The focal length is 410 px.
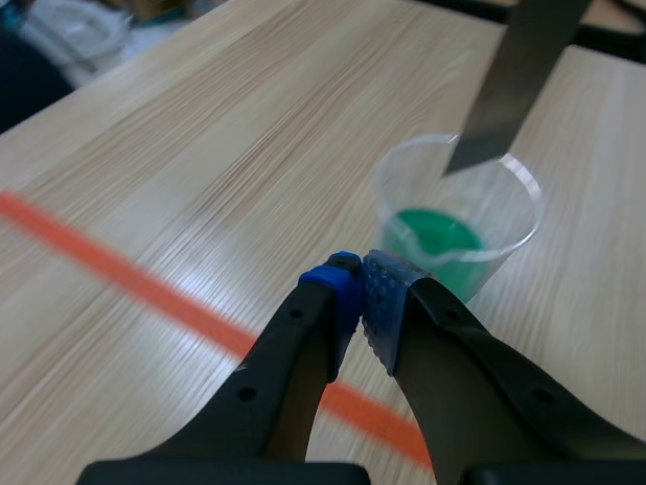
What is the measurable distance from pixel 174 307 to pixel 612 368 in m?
0.29

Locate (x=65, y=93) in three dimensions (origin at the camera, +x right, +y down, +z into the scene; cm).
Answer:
(-26.1, -15.1, 42.0)

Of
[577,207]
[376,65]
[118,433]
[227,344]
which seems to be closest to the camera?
[118,433]

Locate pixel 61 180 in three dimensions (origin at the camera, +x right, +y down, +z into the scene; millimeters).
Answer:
(-214, -51, 338)

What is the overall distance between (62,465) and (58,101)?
0.34 metres

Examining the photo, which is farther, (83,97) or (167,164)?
(83,97)

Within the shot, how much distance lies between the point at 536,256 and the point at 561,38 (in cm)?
18.9

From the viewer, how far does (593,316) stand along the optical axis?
27.8 cm

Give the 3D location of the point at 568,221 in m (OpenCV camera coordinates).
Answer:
(0.200, -0.018, 0.330)

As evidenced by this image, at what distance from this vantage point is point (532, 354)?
259 millimetres

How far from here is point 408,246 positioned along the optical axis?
0.763 ft

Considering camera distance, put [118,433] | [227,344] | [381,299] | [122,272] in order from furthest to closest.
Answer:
[122,272] → [227,344] → [118,433] → [381,299]

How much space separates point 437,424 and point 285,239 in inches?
9.03

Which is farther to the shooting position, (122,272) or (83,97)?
(83,97)

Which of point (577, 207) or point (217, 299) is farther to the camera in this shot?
point (577, 207)

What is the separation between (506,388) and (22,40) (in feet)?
1.62

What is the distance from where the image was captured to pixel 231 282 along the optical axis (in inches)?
11.21

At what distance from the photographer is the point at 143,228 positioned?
1.020ft

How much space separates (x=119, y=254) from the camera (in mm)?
295

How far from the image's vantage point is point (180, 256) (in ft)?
0.97

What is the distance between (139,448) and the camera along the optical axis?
0.22 m

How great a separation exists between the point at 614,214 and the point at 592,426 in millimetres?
346

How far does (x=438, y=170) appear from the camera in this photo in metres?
0.27
